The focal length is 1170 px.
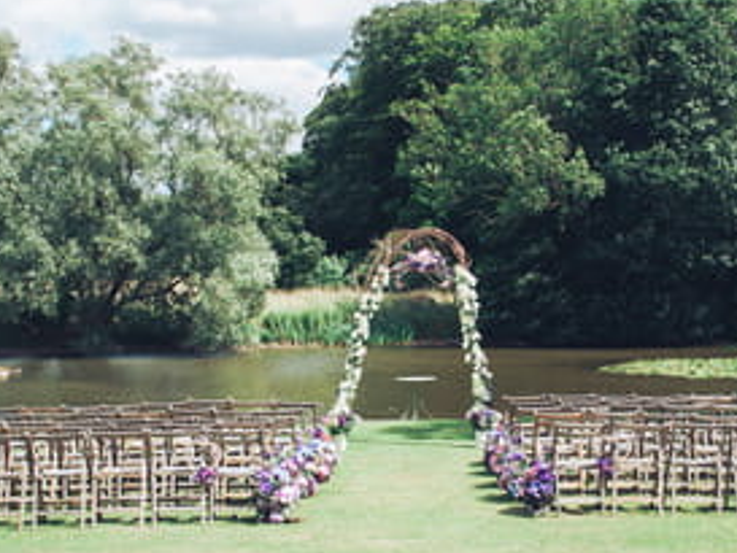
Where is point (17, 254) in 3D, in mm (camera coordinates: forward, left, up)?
(55898, 16277, 970)

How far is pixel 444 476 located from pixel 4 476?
671cm

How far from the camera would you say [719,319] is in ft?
200

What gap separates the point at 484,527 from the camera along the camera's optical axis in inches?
519

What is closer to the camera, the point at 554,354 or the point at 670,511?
the point at 670,511

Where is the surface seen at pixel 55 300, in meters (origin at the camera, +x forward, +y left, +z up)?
(56.90, 14.84, -1.19)

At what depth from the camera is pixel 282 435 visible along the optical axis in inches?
693

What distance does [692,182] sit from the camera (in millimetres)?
57689

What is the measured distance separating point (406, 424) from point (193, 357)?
31633 millimetres

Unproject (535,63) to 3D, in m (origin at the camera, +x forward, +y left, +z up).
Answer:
(66.10, -9.45, 11.98)

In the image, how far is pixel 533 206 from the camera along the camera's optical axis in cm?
6150

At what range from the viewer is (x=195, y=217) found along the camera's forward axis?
188 ft

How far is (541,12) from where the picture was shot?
7423 centimetres

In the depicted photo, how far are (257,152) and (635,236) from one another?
20061 mm

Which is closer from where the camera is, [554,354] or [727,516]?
[727,516]

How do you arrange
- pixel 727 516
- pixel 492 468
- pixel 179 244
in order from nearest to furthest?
1. pixel 727 516
2. pixel 492 468
3. pixel 179 244

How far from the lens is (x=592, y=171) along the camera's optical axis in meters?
64.6

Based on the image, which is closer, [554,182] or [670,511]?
[670,511]

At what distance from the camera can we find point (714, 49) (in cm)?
5834

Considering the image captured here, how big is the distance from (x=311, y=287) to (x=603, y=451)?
183 ft

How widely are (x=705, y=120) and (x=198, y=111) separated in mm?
25330

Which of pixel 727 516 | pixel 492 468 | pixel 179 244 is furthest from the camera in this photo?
pixel 179 244

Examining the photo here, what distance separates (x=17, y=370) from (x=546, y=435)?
119 ft
